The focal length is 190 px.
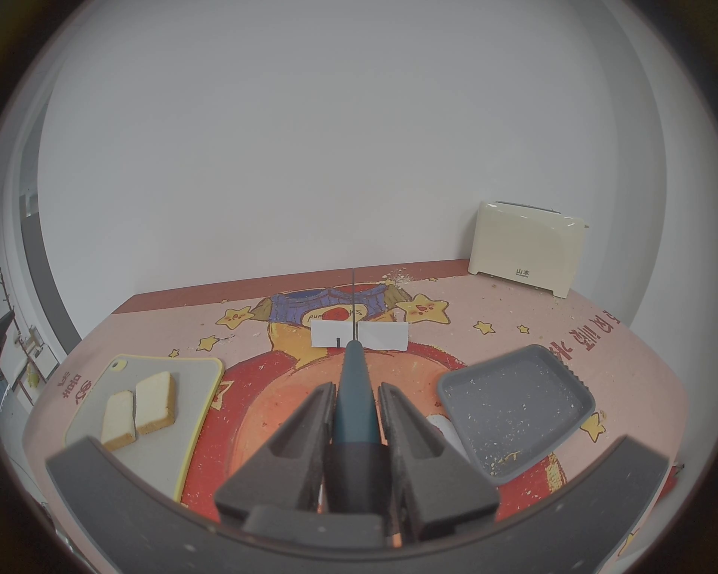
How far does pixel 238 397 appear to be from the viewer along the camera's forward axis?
0.161 m

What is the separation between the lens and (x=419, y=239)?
0.441 m

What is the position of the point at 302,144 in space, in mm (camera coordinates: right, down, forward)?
(-111, -281, 322)

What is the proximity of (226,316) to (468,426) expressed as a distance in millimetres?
364

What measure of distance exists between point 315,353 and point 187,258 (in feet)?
1.437

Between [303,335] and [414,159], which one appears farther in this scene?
[414,159]

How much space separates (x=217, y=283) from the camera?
16.47 inches

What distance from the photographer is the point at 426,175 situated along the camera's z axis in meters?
0.376

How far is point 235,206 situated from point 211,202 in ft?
0.198

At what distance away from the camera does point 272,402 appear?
16.1 cm

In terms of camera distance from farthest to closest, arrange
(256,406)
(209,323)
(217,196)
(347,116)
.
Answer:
(217,196), (347,116), (209,323), (256,406)

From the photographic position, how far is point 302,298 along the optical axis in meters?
0.339

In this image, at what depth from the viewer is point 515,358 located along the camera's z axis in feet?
0.575

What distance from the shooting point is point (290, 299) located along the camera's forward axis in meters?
0.336

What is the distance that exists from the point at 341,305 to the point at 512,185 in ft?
1.764

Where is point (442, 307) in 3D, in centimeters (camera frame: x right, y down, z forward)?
(13.3, 3.4, 29.0)

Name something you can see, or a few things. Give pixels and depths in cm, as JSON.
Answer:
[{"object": "grey rectangular tray", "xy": [515, 407], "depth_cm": 12.9}]

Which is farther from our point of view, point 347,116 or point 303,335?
point 347,116
